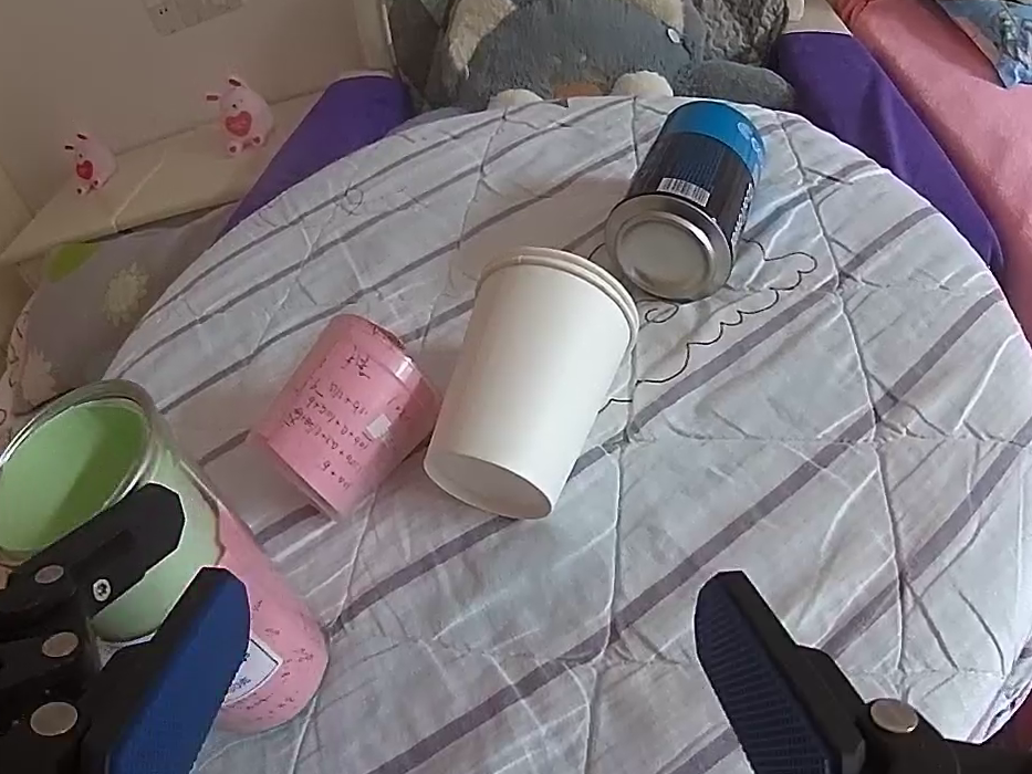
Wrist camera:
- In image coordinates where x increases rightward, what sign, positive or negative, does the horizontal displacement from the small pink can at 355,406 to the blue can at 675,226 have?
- Positive
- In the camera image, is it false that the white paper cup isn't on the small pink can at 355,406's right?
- Yes
